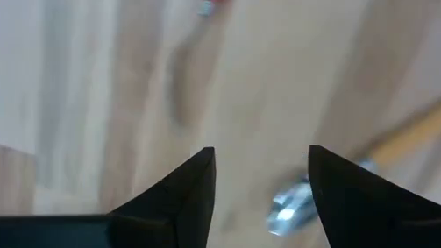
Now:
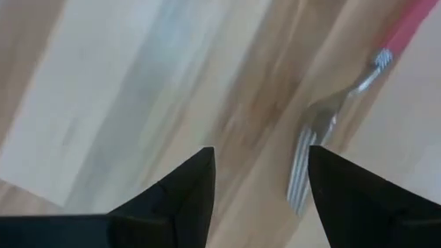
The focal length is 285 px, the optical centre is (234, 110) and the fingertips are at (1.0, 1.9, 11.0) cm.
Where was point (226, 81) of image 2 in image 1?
[108, 49]
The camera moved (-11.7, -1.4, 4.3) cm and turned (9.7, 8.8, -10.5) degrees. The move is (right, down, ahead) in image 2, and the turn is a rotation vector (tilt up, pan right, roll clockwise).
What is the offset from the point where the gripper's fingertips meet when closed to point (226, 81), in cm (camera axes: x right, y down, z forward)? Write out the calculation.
Match in image 1: (108, 49)
Lens distortion: small
With the camera's turn undone = (108, 49) rotated by (-9.7, -8.8, 10.5) degrees = (66, 68)
Parallax in x = 66 - 226 = -160 px
Pixels from centre = 66 - 234 = -168 px
Depth = (focal length * move right - pixels from centre * move ahead) / parallax = (285 * (-11.7) - (-168) * 4.3) / (-160) = (-3334.5 - (-722.4)) / (-160) = -2612.1 / (-160) = 16.3 cm
Right of the camera = (x - centre x) * depth / focal length = (226 - 234) * 16.3 / 285 = -0.5 cm
Down from the camera = (y - centre y) * depth / focal length = (81 - 110) * 16.3 / 285 = -1.7 cm
Offset = (right, down, depth) - fingertips = (-0.5, -1.7, 16.3) - (1.0, 1.9, 11.0) = (-1.5, -3.6, 5.3) cm
Would closing now pinch that exact spot? no
